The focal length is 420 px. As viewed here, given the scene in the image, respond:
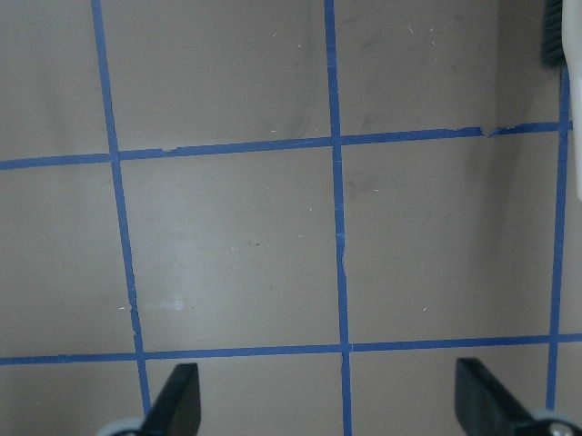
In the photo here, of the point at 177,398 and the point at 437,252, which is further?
the point at 437,252

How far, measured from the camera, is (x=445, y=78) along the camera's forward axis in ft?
1.431

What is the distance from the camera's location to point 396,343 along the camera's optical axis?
489mm

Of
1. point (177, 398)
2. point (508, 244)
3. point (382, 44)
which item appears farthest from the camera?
point (508, 244)

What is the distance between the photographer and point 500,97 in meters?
0.437

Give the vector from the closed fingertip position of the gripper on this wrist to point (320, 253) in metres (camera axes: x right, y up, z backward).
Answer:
(0.020, 0.019, -0.314)

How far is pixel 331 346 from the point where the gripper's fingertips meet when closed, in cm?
34.7

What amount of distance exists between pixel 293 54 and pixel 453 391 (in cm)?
42.4

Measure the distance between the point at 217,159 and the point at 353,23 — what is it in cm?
20.0

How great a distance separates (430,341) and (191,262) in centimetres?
29.0

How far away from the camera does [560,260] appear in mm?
464

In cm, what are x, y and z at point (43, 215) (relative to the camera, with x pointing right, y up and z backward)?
(-28.5, 0.5, -48.1)

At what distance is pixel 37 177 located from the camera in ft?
1.554

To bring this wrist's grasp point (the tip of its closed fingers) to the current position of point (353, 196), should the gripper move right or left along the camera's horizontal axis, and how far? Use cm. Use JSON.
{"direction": "right", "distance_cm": 5.5}

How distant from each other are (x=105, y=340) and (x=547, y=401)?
0.530 metres

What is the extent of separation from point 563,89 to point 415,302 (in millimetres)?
272

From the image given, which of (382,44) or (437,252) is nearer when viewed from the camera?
(382,44)

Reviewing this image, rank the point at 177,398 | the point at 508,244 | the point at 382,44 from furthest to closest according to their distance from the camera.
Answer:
1. the point at 508,244
2. the point at 382,44
3. the point at 177,398

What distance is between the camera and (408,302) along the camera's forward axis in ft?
1.574

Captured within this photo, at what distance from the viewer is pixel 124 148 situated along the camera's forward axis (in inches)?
18.25

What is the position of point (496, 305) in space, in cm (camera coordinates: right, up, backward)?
(23.1, -9.7, -47.6)

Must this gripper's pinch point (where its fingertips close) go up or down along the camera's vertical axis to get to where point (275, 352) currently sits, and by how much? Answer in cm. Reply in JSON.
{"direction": "down", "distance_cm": 10.0}

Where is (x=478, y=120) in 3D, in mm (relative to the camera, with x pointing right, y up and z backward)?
(196, 104, -442)

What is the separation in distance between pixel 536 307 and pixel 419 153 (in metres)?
0.221

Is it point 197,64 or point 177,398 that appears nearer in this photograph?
point 177,398

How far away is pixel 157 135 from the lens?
1.508ft

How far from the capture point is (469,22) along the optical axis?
42.6cm
